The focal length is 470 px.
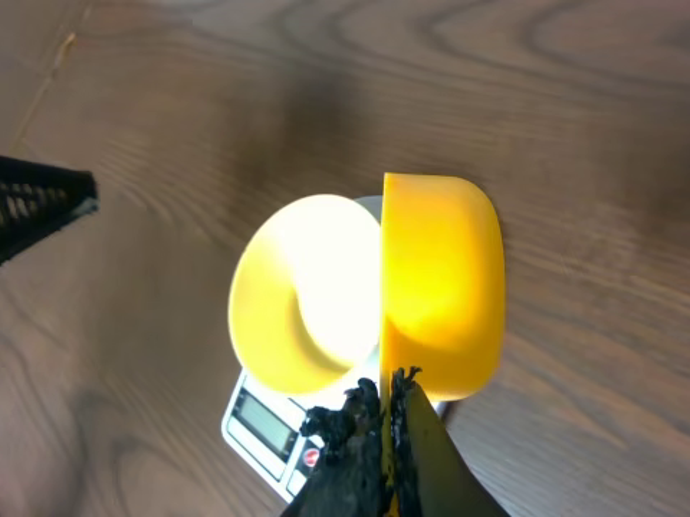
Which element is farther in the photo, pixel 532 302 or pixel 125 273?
pixel 125 273

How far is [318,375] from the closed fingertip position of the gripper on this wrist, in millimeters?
198

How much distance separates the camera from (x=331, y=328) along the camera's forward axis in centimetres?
30.7

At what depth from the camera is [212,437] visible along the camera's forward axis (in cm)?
39.0

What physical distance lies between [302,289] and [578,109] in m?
0.220

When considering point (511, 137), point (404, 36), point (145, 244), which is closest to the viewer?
point (511, 137)

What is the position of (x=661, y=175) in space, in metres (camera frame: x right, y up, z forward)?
(0.185, 0.048, 0.259)

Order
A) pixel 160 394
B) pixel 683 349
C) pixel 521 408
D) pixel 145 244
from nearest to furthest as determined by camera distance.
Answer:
pixel 683 349 → pixel 521 408 → pixel 160 394 → pixel 145 244

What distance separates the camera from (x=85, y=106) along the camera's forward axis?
2.362 feet

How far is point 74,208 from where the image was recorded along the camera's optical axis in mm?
258

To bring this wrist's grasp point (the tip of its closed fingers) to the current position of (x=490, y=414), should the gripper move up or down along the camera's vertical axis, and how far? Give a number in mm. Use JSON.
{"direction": "down", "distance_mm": 59}

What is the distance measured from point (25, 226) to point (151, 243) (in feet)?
0.906

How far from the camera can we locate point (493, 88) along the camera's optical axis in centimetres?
33.7

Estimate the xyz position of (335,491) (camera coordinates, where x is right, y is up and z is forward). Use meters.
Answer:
(-0.001, -0.031, 0.062)

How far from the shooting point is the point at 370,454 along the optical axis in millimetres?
70

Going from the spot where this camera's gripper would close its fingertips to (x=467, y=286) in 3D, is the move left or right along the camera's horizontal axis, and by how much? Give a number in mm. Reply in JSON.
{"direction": "right", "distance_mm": 24}

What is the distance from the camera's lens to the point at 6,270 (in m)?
0.700

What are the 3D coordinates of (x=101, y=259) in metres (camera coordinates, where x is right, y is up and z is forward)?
(-0.286, -0.001, 0.566)

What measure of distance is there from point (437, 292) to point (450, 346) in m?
0.013

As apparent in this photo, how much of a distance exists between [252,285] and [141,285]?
0.819 feet

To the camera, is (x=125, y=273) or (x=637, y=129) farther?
(x=125, y=273)

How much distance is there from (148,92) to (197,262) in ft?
0.961

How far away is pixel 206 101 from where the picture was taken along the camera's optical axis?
54.1cm

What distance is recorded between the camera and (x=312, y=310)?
319 mm

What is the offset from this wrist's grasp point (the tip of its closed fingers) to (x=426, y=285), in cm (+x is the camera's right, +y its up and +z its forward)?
(1.3, 2.8, 1.2)

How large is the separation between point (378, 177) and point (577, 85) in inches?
6.11
